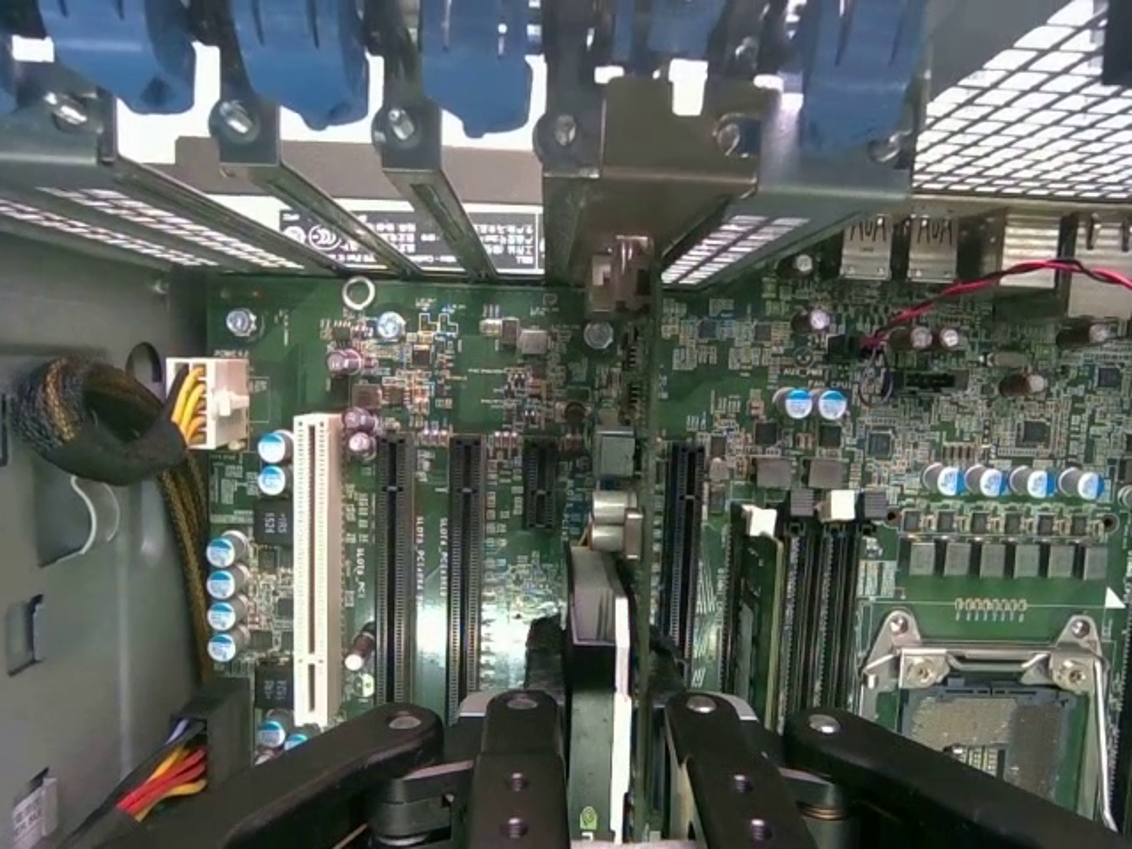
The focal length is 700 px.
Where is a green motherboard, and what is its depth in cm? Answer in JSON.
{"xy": [494, 370], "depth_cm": 19.7}
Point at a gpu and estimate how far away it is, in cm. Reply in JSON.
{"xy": [598, 619], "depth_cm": 13.3}
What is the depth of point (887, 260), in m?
0.181
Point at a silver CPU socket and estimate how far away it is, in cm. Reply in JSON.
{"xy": [980, 690], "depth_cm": 20.7}
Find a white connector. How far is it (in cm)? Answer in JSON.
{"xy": [317, 542], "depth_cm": 18.8}
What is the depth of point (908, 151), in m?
0.088
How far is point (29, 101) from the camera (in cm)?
8.3
